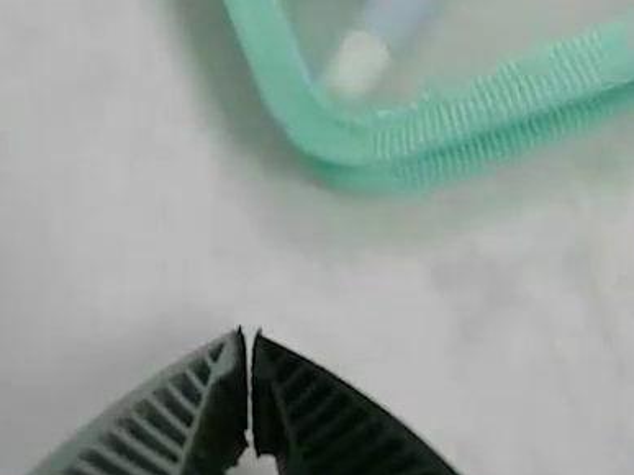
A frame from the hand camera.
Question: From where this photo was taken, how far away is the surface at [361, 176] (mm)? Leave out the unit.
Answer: 150

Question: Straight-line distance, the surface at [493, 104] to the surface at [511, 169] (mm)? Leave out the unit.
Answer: 14

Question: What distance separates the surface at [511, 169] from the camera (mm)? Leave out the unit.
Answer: 147

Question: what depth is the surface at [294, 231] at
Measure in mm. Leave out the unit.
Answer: 153

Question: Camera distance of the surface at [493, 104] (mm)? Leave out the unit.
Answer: 142

